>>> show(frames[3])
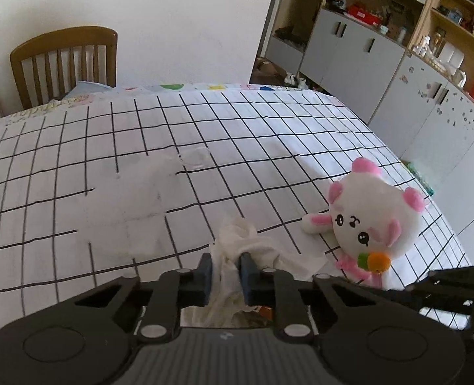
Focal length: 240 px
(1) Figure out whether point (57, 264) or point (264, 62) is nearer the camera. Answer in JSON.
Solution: {"estimate": "point (57, 264)"}
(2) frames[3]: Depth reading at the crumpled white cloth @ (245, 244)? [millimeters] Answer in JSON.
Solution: {"estimate_mm": 158}
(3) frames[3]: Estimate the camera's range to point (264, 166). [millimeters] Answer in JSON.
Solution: {"estimate_mm": 310}
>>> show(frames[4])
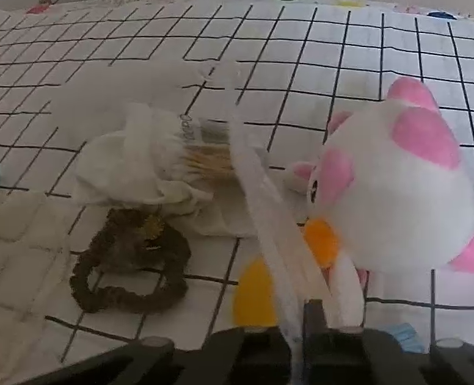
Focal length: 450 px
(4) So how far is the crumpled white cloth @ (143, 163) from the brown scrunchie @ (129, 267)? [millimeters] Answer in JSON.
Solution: {"estimate_mm": 59}
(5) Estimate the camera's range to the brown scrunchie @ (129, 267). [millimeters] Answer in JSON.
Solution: {"estimate_mm": 254}
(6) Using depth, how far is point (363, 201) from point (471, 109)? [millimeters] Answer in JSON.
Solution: {"estimate_mm": 215}
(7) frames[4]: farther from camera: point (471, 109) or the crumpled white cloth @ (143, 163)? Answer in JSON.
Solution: {"estimate": "point (471, 109)"}
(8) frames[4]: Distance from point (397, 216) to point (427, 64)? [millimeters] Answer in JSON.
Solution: {"estimate_mm": 268}
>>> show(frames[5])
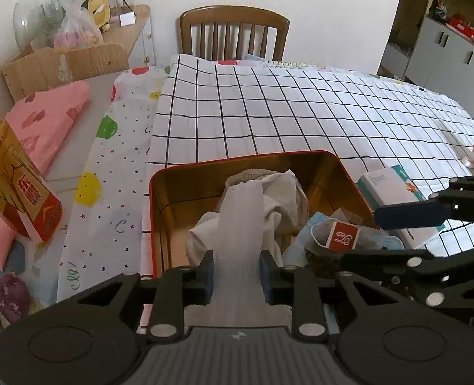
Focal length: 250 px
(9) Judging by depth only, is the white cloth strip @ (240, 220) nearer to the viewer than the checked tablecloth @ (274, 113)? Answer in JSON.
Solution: {"estimate": true}
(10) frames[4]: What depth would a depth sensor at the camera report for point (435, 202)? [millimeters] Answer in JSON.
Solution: {"estimate_mm": 183}
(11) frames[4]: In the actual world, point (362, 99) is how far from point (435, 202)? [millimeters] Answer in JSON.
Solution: {"estimate_mm": 198}
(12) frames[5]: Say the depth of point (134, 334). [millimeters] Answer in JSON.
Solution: {"estimate_mm": 54}
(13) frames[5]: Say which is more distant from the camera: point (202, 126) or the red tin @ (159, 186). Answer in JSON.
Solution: {"estimate": "point (202, 126)"}
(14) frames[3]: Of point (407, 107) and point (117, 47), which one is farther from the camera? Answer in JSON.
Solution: {"estimate": "point (407, 107)"}
